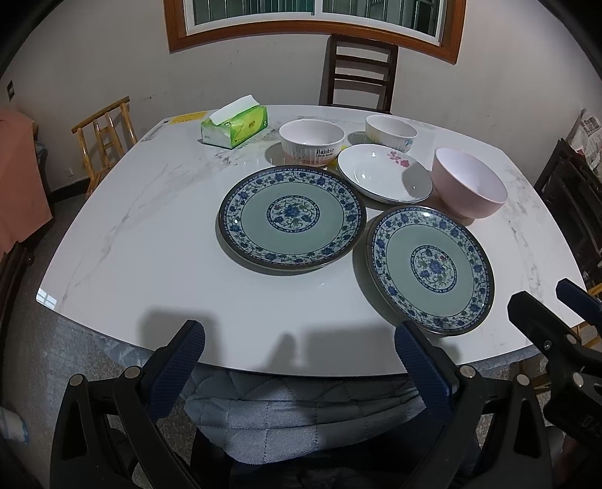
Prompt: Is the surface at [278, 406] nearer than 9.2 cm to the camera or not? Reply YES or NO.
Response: NO

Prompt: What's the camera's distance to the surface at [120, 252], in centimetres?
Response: Approximately 28.7 cm

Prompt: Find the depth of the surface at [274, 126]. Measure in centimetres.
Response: Approximately 52.7 cm

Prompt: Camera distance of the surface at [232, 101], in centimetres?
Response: Approximately 106.1 cm

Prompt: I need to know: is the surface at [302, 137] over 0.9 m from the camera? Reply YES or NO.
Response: NO

